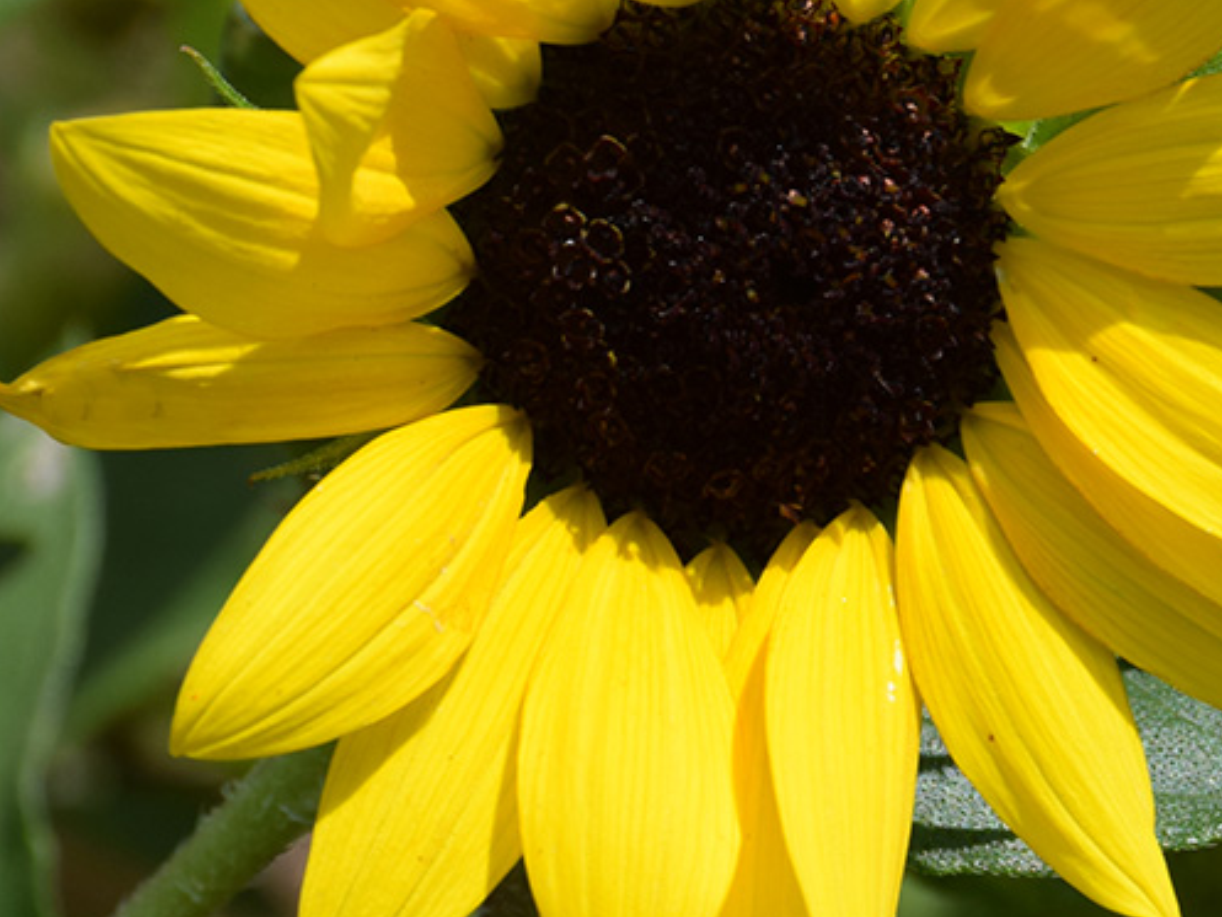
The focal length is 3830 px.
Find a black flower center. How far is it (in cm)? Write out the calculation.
Location: (738, 264)
Opposite edges: (601, 500), (876, 28)
Size in the image = √((876 - 601)² + (500 - 28)²) = 546 px
Actual size ≈ 3.4 cm
Depth = focal length × actual size / size in the image = 3830 × 3.4 / 546 = 23.8 cm
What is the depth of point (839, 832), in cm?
21.7
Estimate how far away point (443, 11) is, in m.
0.22
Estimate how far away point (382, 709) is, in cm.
21.9
